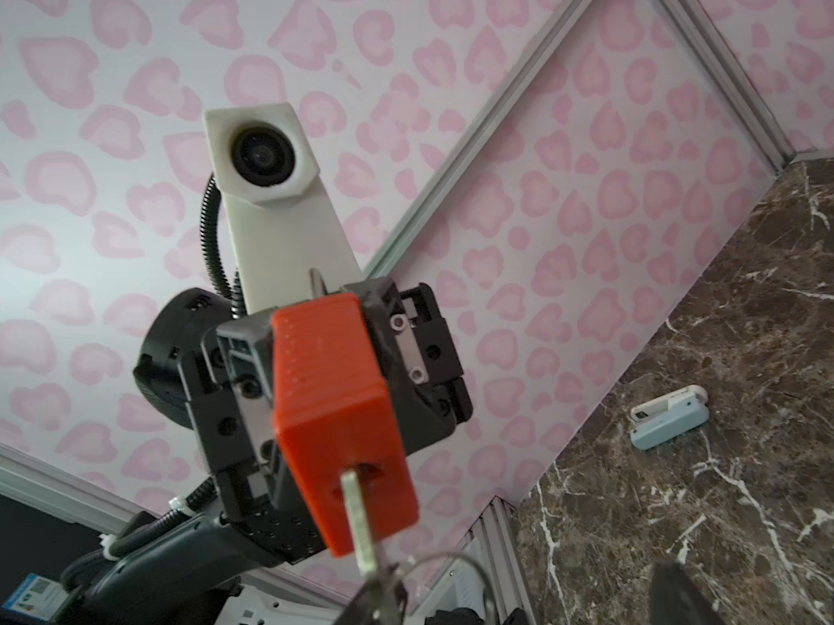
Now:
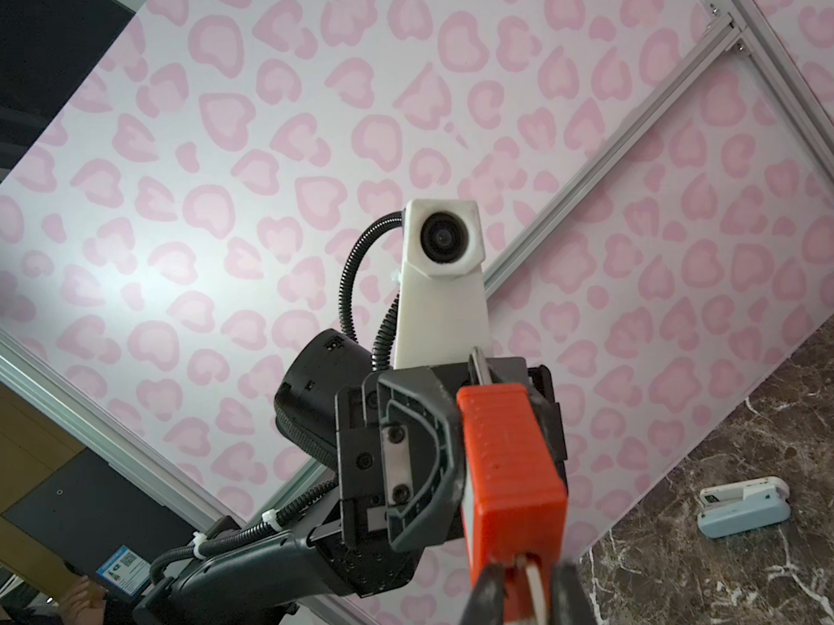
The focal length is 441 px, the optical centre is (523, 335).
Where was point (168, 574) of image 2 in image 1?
[80, 584]
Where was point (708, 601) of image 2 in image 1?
[645, 505]
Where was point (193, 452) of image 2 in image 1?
[95, 458]
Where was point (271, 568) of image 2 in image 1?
[189, 553]
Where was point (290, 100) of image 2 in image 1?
[139, 42]
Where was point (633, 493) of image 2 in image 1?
[573, 424]
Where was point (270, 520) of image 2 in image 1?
[179, 506]
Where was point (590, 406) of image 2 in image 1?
[523, 348]
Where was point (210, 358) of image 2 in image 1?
[97, 353]
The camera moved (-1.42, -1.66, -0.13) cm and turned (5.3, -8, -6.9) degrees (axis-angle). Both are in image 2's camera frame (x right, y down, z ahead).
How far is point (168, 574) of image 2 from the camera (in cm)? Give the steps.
Match in image 1: (80, 584)
Lens distortion: small, but non-square pixels can throw off triangulation
Depth ≈ 36.6 cm
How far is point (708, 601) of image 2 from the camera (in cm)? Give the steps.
Match in image 1: (645, 505)
Lens distortion: small, but non-square pixels can throw off triangulation
Depth ≈ 48.6 cm
